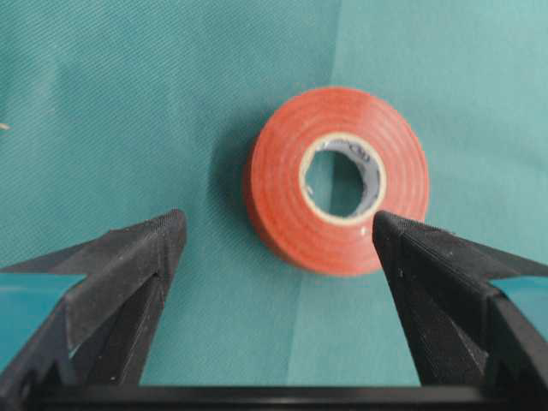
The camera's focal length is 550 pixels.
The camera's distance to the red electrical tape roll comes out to 213 mm.
